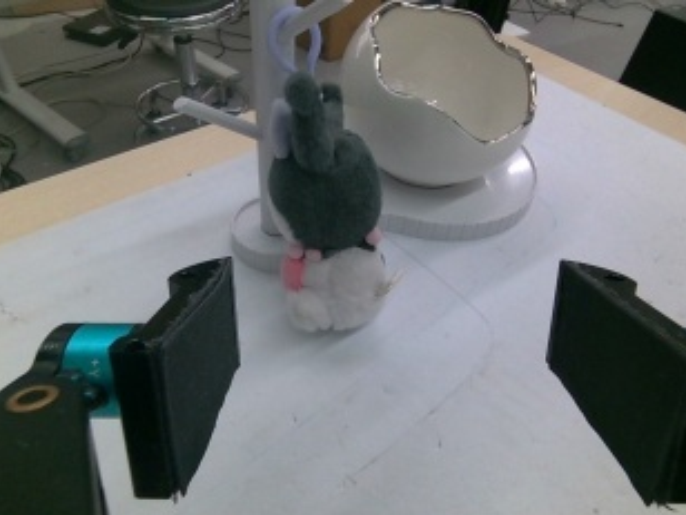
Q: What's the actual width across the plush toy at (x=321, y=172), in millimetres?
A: 51 millimetres
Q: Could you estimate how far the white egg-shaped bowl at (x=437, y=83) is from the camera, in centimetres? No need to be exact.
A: It's roughly 37 centimetres from the lens.
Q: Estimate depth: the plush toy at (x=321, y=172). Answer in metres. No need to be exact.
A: That's 0.22 metres.
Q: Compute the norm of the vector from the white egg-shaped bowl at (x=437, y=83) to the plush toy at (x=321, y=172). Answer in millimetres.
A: It's about 201 millimetres.
